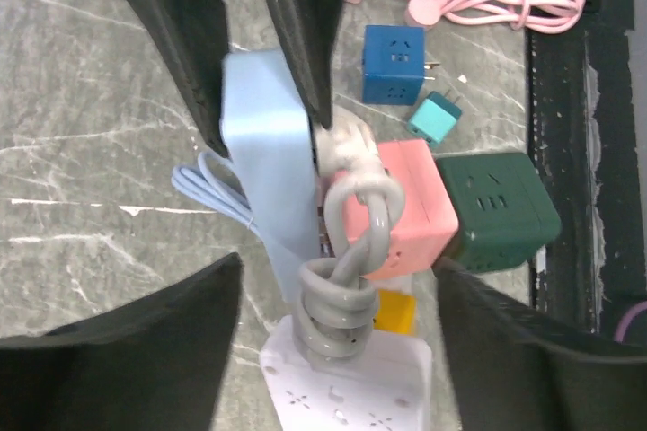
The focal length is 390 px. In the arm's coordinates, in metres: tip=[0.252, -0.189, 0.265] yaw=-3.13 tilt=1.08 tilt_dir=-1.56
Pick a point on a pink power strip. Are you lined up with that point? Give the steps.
Pink power strip: at (424, 231)
Spot straight below the gripper: (339, 263)
Gap right in the image ≈ 0.038 m
Gap up in the image ≈ 0.018 m
Image right, in the arm's axes = (cos(yaw), sin(yaw)) = (cos(-3.13), sin(-3.13)) = (-1.000, -0.012)
Image up, in the arm's axes = (-sin(yaw), cos(yaw)) = (0.012, -1.000)
Move = gap right × image right + gap up × image up = 0.038 × (-1.000, -0.012) + 0.018 × (0.012, -1.000) = (-0.038, -0.018) m
Goal = tip + move = (0.252, -0.189) + (-0.038, -0.018) = (0.214, -0.207) m
Length of the move = √((-0.038)² + (-0.018)²) = 0.042 m
Lined up (within 0.02 m)? 0.042 ≥ 0.02, so no
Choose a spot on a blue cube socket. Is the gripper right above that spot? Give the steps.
Blue cube socket: at (394, 49)
Spot straight below the gripper: (339, 263)
Gap right in the image ≈ 0.042 m
Gap up in the image ≈ 0.224 m
Image right, in the arm's axes = (cos(yaw), sin(yaw)) = (cos(-3.13), sin(-3.13)) = (-1.000, -0.012)
Image up, in the arm's axes = (-sin(yaw), cos(yaw)) = (0.012, -1.000)
Move = gap right × image right + gap up × image up = 0.042 × (-1.000, -0.012) + 0.224 × (0.012, -1.000) = (-0.039, -0.225) m
Goal = tip + move = (0.252, -0.189) + (-0.039, -0.225) = (0.213, -0.414) m
Length of the move = √((-0.039)² + (-0.225)²) = 0.228 m
Lined up (within 0.02 m)? 0.228 ≥ 0.02, so no
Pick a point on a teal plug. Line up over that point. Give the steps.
Teal plug: at (434, 118)
Spot straight below the gripper: (339, 263)
Gap right in the image ≈ 0.086 m
Gap up in the image ≈ 0.168 m
Image right, in the arm's axes = (cos(yaw), sin(yaw)) = (cos(-3.13), sin(-3.13)) = (-1.000, -0.012)
Image up, in the arm's axes = (-sin(yaw), cos(yaw)) = (0.012, -1.000)
Move = gap right × image right + gap up × image up = 0.086 × (-1.000, -0.012) + 0.168 × (0.012, -1.000) = (-0.084, -0.169) m
Goal = tip + move = (0.252, -0.189) + (-0.084, -0.169) = (0.168, -0.358) m
Length of the move = √((-0.084)² + (-0.169)²) = 0.189 m
Already lined up (within 0.02 m)? 0.189 ≥ 0.02, so no
